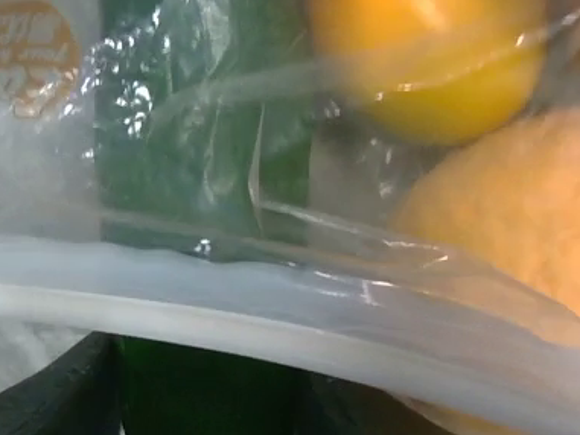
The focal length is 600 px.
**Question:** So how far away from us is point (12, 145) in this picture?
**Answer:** approx. 0.160 metres

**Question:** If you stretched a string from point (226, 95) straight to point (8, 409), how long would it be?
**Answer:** approx. 0.090 metres

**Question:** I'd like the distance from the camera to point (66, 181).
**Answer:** approx. 0.156 metres

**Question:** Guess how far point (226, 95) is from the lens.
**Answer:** approx. 0.147 metres

